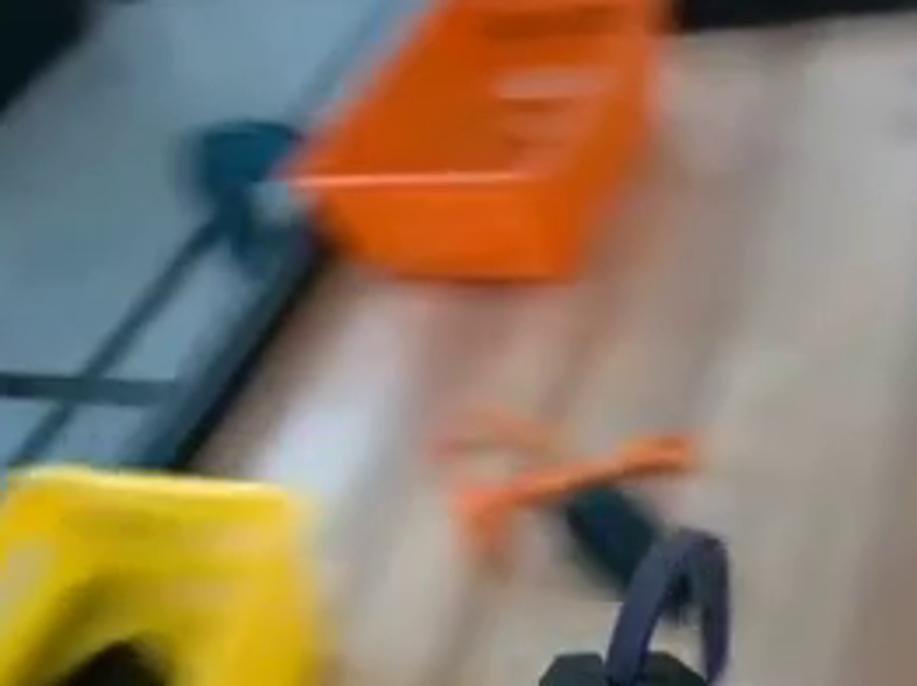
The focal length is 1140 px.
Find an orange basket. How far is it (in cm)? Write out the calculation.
Pixel: (428, 141)
Edge pixels: (337, 122), (649, 122)
Size in the image = 649 − 337 = 312 px
True size ≈ 13.0 cm
Depth = focal length × true size / size in the image = 1140 × 13.0 / 312 = 47.5 cm
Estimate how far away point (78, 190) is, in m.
2.702
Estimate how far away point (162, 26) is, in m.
3.292
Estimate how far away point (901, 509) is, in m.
0.323
